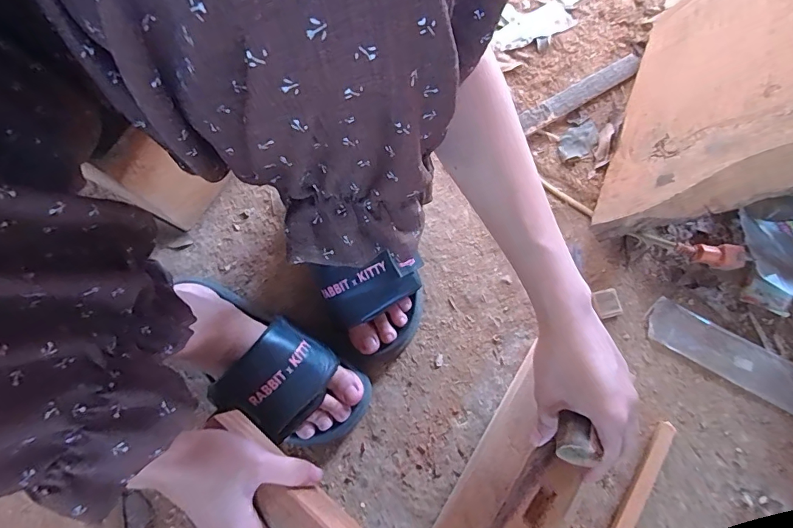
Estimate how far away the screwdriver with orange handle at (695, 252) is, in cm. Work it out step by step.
Endpoints: (631, 236), (746, 251)
Actual size: about 14.5 cm
Size in the image = sqrt((746 - 631)^2 + (251 - 236)^2) = 116 px
Focal length: about 440 px
Depth = focal length * actual size / size in the image = 440 * 14.5 / 116 = 55.0 cm
